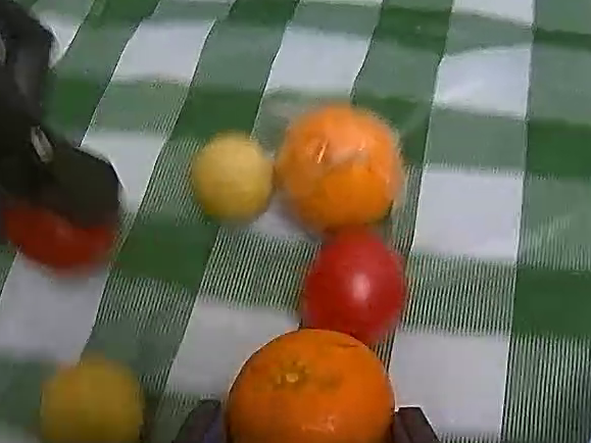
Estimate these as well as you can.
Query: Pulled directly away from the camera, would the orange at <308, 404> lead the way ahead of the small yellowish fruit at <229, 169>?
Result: No.
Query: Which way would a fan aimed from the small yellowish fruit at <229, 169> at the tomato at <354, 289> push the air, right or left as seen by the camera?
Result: Right.
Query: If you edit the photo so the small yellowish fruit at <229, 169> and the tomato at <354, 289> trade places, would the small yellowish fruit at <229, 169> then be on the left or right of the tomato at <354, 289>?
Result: Right.
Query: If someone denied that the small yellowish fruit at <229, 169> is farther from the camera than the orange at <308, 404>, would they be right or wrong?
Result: Wrong.
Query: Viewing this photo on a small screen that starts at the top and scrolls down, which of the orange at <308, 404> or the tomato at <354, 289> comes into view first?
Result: The tomato.
